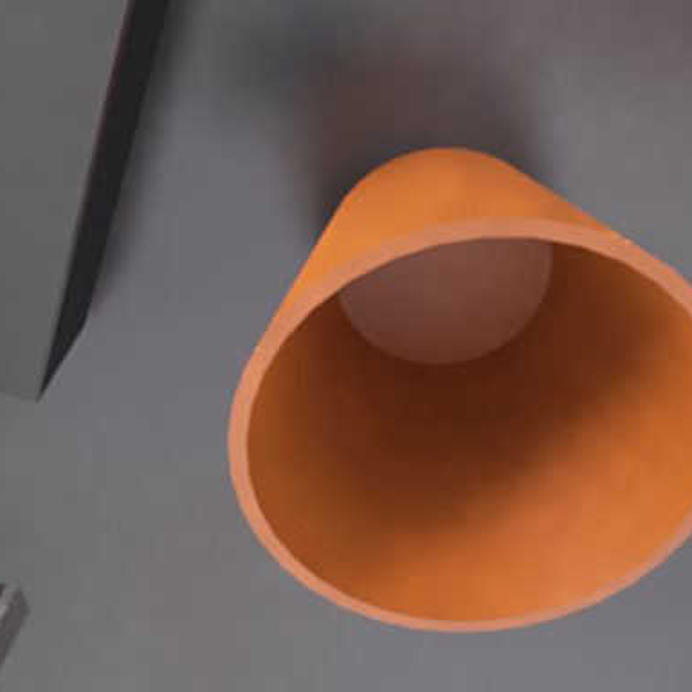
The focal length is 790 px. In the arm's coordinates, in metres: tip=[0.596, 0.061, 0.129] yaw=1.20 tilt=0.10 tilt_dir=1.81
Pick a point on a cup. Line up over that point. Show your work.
Cup: pixel (480, 404)
Where the gripper would land: (380, 225)
Offset right in the picture ≈ 0.025 m
Offset up in the picture ≈ -0.043 m
Picture right, in the arm's axes = (cos(yaw), sin(yaw)) = (cos(1.20), sin(1.20)) = (0.362, 0.932)
Picture up, in the arm's axes = (-sin(yaw), cos(yaw)) = (-0.932, 0.362)
Move = offset right × picture right + offset up × picture up = 0.025 × (0.362, 0.932) + (-0.043) × (-0.932, 0.362) = (0.049, 0.008) m
New position = tip + move = (0.596, 0.061) + (0.049, 0.008) = (0.645, 0.069) m
Distance to move = √(0.049² + 0.008²) = 0.050 m
Lined up before moving (within 0.02 m)? 0.050 ≥ 0.02, so no
